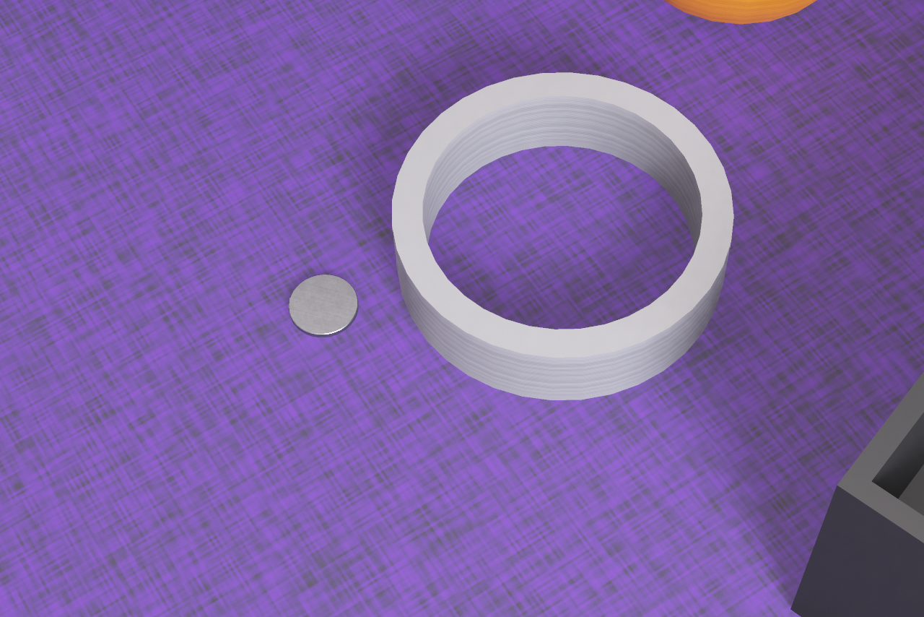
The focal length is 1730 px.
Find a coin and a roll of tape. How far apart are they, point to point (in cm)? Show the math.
Coin: pixel (323, 305), depth ~ 48.2 cm
Roll of tape: pixel (572, 123), depth ~ 50.0 cm
Gap in the image plane ~ 8.8 cm
Depth gap = 50.0 - 48.2 = 1.8 cm
Straight-line distance = sqrt(gap in the image plane**2 + depth gap**2) = sqrt(8.8**2 + 1.8**2) = 9.0 cm
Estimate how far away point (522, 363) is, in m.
0.452
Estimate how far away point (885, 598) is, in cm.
39.4
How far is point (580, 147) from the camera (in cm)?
50.9
